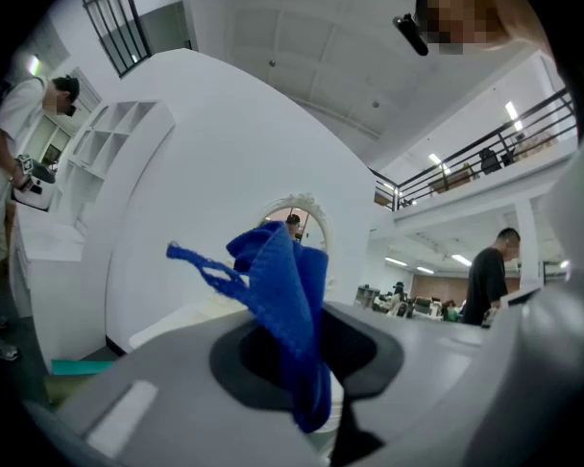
Where along the depth axis is pixel (x=187, y=133), counting from the camera?
1) 0.425 m 2) 3.298 m 3) 0.842 m 4) 1.666 m
3) 0.842 m
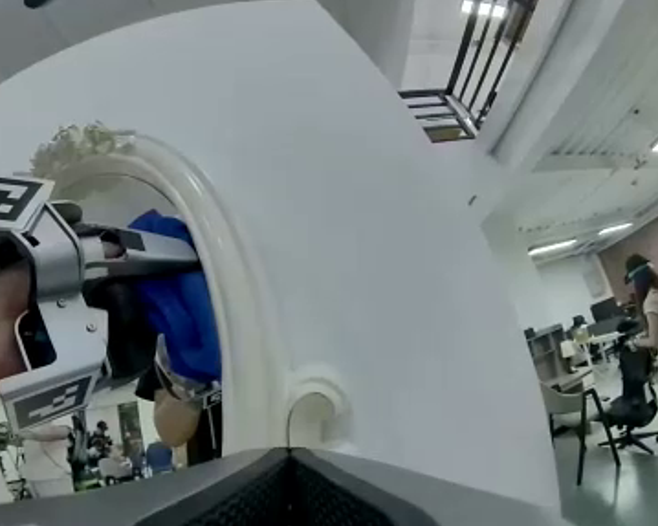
Where along the depth axis is pixel (x=339, y=492), counting from the camera?
1) 0.112 m 2) 0.187 m 3) 0.067 m 4) 0.040 m
3) 0.067 m
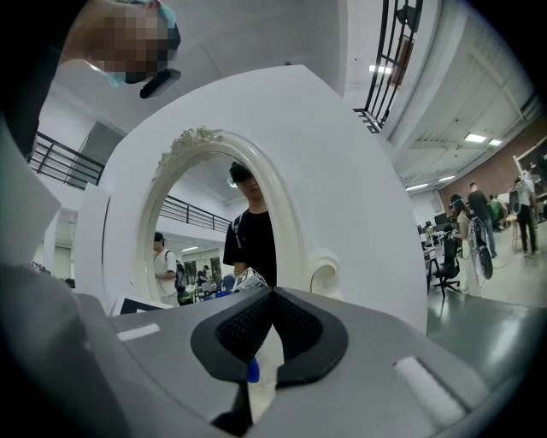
Where along the depth axis is pixel (x=261, y=292), counting from the camera?
1) 0.052 m 2) 0.029 m 3) 0.094 m
3) 0.094 m
